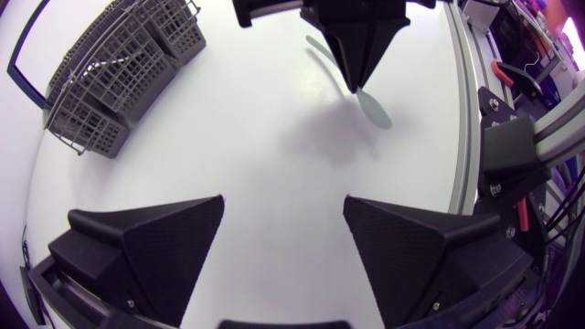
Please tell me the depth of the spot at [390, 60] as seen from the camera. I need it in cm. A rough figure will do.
20
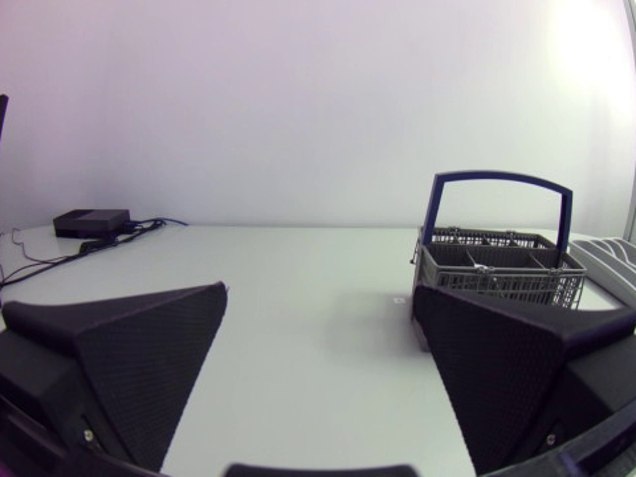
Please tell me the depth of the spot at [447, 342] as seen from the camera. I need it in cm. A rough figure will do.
8
